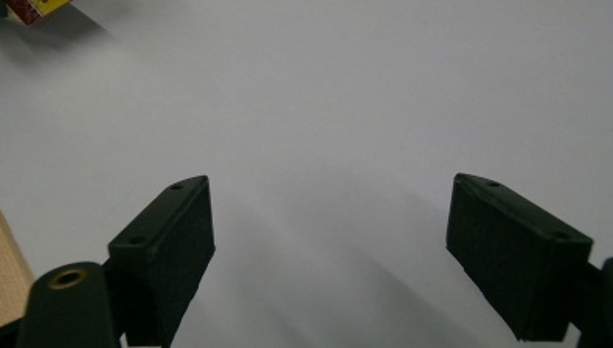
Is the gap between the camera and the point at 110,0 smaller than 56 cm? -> Yes.
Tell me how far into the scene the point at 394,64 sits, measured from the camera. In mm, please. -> 205 mm.
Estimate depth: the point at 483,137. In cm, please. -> 16.9 cm.
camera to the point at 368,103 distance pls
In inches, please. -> 7.3 in.
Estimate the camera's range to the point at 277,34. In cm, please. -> 23.0 cm.
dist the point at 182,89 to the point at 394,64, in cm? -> 13.0 cm.
